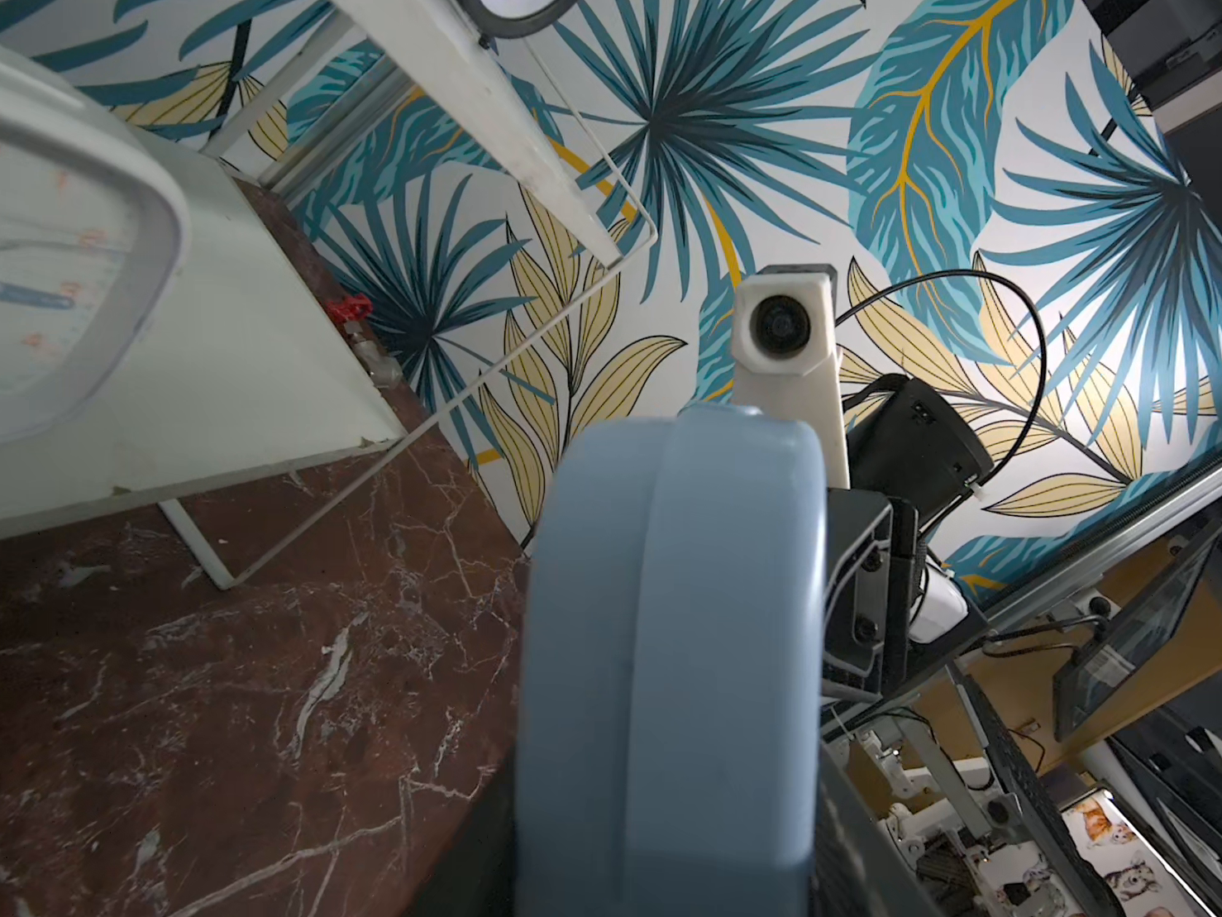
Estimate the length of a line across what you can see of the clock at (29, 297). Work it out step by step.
Physical size ≈ 9.2 cm
Edge pixels: (29, 62), (29, 433)
Size in the image = 433 − 62 = 371 px
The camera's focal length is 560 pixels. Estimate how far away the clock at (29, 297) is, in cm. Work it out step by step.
Depth = focal length × physical size / size in the image = 560 × 9.2 / 371 = 13.9 cm
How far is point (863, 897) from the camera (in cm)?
6.6
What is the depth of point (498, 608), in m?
0.632
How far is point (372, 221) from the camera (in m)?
0.781
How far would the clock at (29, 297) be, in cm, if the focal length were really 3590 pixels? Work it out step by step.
Depth = focal length × physical size / size in the image = 3590 × 9.2 / 371 = 89.0 cm
